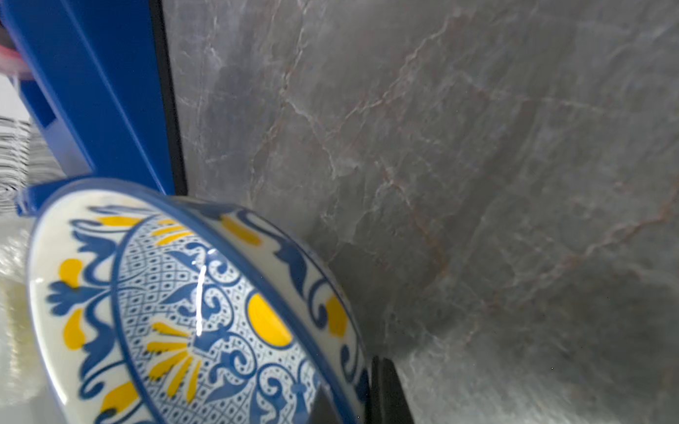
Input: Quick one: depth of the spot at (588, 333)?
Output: 0.081 m
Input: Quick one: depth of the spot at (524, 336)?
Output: 0.091 m
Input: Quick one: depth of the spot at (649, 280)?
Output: 0.072 m
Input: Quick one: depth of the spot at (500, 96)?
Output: 0.086 m
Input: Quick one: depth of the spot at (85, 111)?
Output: 0.169 m
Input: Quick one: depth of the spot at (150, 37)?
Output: 0.188 m
